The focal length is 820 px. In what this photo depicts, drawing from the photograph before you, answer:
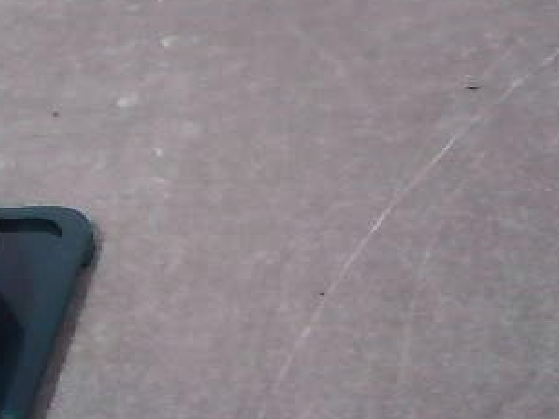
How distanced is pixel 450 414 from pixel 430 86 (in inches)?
9.29

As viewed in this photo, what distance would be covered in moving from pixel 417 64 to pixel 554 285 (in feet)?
0.656

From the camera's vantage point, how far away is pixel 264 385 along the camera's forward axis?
0.276 metres

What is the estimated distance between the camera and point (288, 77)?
47.6 centimetres

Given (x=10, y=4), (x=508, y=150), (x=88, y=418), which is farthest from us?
(x=10, y=4)

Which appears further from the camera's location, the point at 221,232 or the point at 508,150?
the point at 508,150

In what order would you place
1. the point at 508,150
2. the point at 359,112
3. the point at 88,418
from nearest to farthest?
the point at 88,418, the point at 508,150, the point at 359,112

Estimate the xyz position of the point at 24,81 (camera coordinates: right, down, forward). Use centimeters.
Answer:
(-15.3, -7.8, 49.0)

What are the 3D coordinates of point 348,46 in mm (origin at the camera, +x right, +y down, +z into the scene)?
(41, -97, 509)

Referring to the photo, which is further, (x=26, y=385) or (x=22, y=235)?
(x=22, y=235)

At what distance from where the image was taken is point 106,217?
14.28 inches

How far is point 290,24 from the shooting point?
1.779ft

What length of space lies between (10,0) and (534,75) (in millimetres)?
375

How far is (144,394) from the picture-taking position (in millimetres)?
273

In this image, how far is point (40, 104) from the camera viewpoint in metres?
0.460

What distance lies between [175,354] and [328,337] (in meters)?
0.055

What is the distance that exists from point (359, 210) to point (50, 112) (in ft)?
0.636

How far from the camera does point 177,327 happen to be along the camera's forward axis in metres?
0.301

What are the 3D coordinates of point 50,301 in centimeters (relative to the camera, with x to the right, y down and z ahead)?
(-8.6, 3.5, 30.2)

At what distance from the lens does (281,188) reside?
37.8cm

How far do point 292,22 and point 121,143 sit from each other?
175mm

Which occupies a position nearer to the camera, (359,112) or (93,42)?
(359,112)

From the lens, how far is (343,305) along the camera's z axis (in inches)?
12.17
